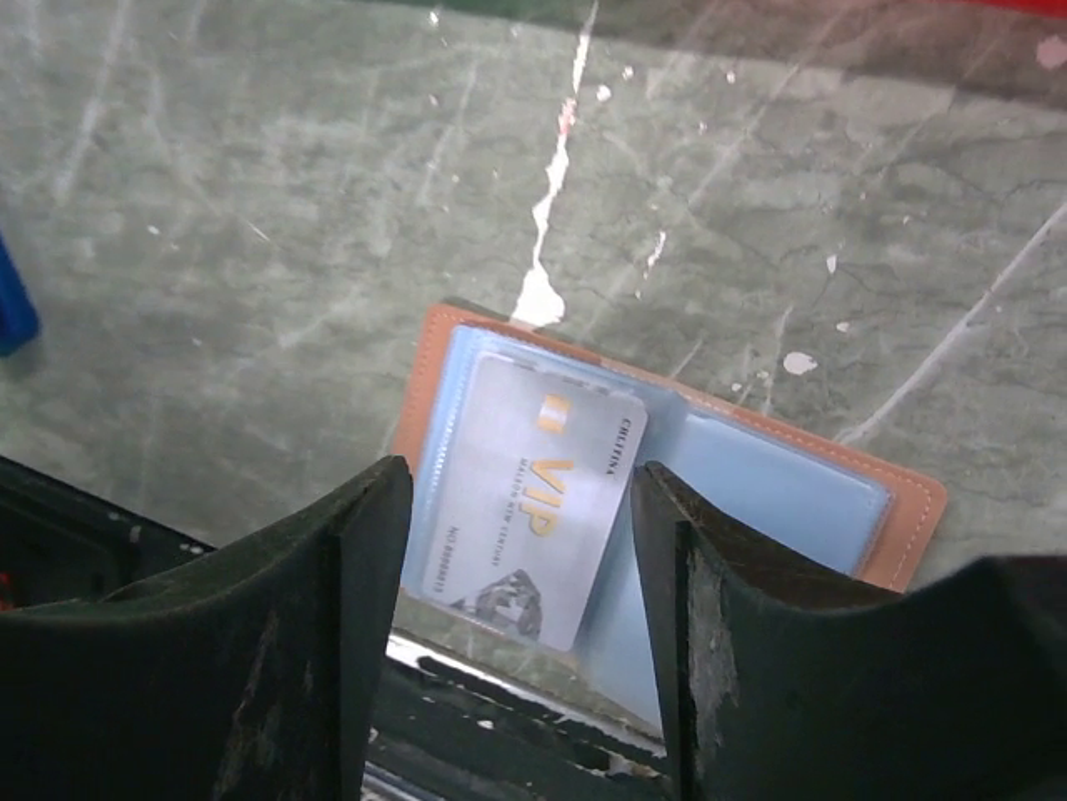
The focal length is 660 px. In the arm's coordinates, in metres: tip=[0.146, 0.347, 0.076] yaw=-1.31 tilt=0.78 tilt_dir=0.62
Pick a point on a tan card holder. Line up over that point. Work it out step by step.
Tan card holder: at (909, 509)
Where the gripper would land: (591, 427)
Offset right in the picture ≈ 0.089 m
Offset up in the picture ≈ -0.021 m
Picture right, in the arm's axes = (cos(yaw), sin(yaw)) = (cos(-1.31), sin(-1.31)) = (0.258, -0.966)
Picture up, in the arm's axes = (-sin(yaw), cos(yaw)) = (0.966, 0.258)
Move = offset right × picture right + offset up × picture up = 0.089 × (0.258, -0.966) + (-0.021) × (0.966, 0.258) = (0.003, -0.091) m
Target = tip + move = (0.146, 0.347) + (0.003, -0.091) = (0.149, 0.256) m
Length of the move = √(0.003² + (-0.091)²) = 0.091 m
Lined up already (within 0.02 m)? 0.091 ≥ 0.02, so no
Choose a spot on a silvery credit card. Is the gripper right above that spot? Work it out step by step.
Silvery credit card: at (537, 496)
Where the gripper would land: (591, 427)
Offset right in the picture ≈ -0.017 m
Offset up in the picture ≈ -0.022 m
Picture right, in the arm's axes = (cos(yaw), sin(yaw)) = (cos(-1.31), sin(-1.31)) = (0.258, -0.966)
Picture up, in the arm's axes = (-sin(yaw), cos(yaw)) = (0.966, 0.258)
Move = offset right × picture right + offset up × picture up = -0.017 × (0.258, -0.966) + (-0.022) × (0.966, 0.258) = (-0.026, 0.011) m
Target = tip + move = (0.146, 0.347) + (-0.026, 0.011) = (0.120, 0.358) m
Length of the move = √((-0.026)² + 0.011²) = 0.028 m
Lined up (within 0.02 m)? 0.028 ≥ 0.02, so no
